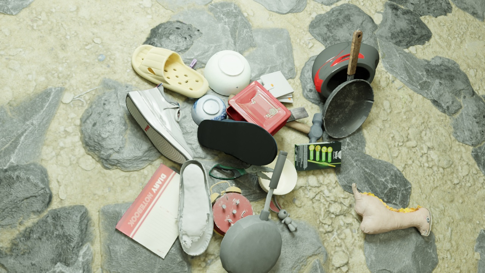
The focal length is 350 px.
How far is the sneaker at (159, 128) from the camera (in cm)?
99.2
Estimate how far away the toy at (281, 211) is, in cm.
100.6
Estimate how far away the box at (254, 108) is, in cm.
103.5
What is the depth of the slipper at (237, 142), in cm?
98.6
